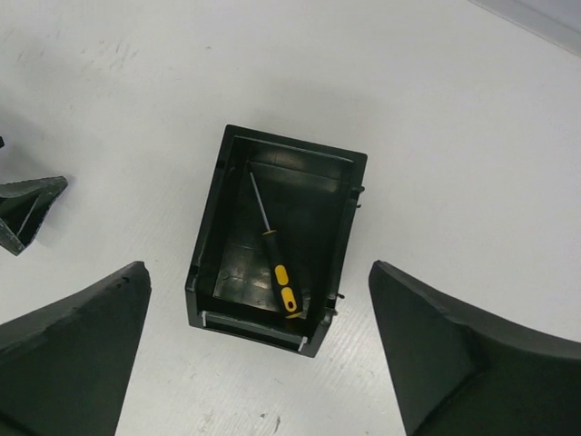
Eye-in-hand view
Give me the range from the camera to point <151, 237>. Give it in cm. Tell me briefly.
The camera depth at point <151, 237> is 39.2 centimeters.
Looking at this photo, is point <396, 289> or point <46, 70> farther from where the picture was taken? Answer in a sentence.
Given point <396, 289> and point <46, 70>, the farther one from the lens is point <46, 70>.
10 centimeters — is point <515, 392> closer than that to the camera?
Yes
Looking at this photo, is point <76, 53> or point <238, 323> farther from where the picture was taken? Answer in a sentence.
Checking point <76, 53> against point <238, 323>, the farther from the camera turns out to be point <76, 53>.
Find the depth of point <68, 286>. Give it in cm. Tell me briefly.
Point <68, 286> appears at a camera distance of 38.7 centimeters.
